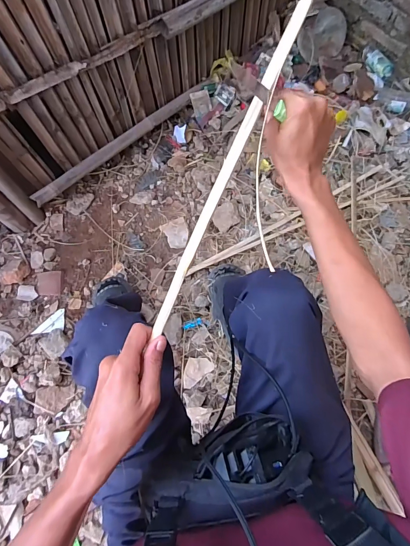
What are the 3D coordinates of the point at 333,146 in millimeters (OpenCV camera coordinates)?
(484, -479, 1190)

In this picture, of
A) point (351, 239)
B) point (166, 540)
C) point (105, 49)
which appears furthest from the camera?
point (105, 49)

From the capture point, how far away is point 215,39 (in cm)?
119.7

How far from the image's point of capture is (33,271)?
111.5cm

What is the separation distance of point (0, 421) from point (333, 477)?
94.0cm

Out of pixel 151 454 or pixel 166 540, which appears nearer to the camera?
pixel 166 540

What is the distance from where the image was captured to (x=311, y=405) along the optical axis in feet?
1.665

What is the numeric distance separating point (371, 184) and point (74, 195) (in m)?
1.122

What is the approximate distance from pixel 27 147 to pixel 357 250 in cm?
101.0

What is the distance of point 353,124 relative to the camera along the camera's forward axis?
4.048 feet

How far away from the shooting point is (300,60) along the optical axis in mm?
1323

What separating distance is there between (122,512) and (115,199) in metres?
1.002

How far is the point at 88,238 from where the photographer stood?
1.176 metres

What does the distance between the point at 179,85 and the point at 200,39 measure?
172 mm

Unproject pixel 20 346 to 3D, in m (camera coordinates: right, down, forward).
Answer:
(-0.598, 0.235, 1.036)

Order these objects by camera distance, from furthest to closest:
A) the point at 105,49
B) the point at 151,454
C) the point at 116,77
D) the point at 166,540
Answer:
the point at 116,77
the point at 105,49
the point at 151,454
the point at 166,540

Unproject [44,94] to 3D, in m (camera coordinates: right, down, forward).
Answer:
(-0.466, -0.519, 0.896)

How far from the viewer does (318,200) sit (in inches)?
16.25

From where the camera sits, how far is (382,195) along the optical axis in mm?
1152

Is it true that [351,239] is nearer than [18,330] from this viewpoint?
Yes

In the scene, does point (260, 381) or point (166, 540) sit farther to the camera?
point (260, 381)

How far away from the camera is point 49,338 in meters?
1.034

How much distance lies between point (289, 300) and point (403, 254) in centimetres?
86.2
